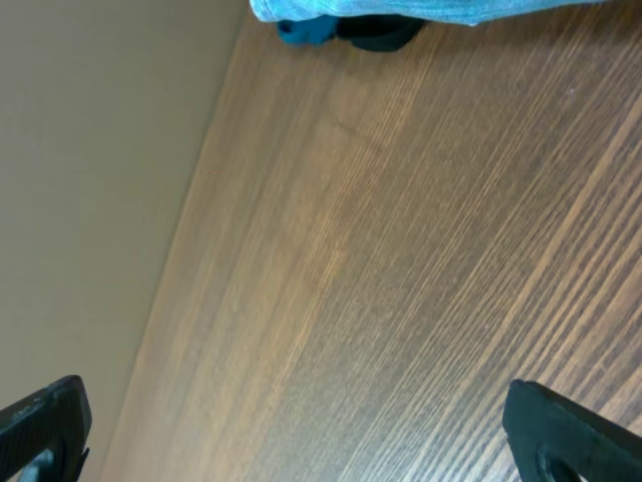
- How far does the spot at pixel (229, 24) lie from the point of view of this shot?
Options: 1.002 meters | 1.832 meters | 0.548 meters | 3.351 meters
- 0.548 meters
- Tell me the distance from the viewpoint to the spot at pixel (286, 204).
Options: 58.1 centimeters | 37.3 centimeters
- 37.3 centimeters
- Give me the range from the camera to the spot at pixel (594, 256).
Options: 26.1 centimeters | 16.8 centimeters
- 16.8 centimeters
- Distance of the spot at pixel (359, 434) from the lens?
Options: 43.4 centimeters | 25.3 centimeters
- 25.3 centimeters
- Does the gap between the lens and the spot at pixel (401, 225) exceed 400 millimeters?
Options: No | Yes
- No
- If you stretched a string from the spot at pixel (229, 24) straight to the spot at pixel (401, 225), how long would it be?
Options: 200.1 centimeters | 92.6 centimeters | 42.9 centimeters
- 42.9 centimeters
